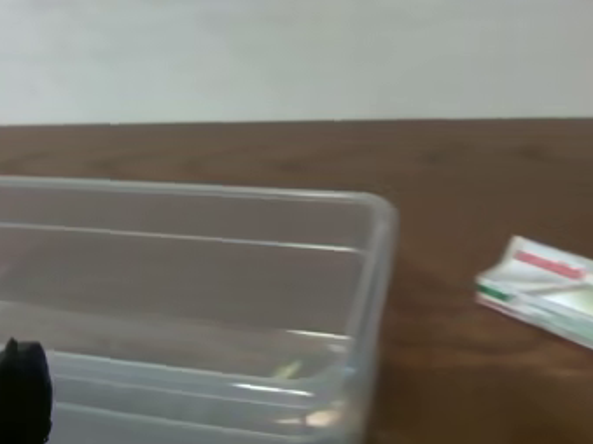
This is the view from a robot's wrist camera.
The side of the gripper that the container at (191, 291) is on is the left.
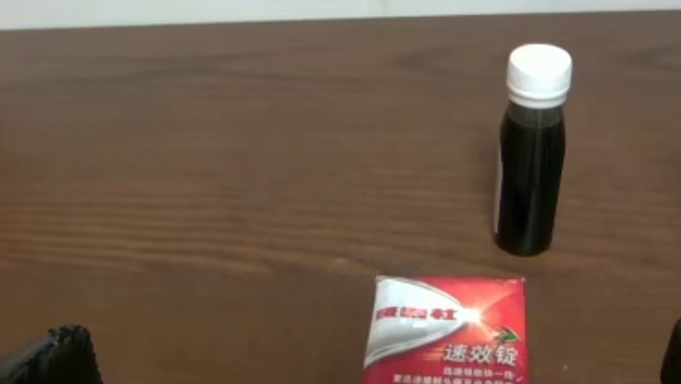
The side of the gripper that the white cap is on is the right.
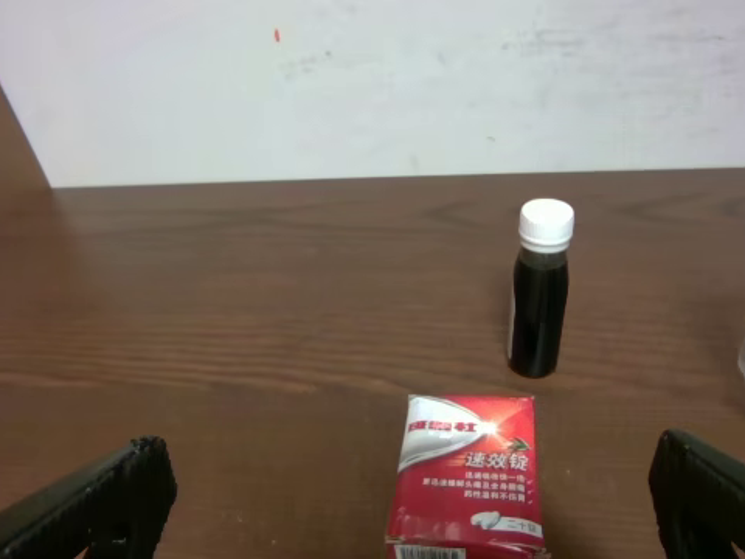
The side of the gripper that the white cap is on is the right.
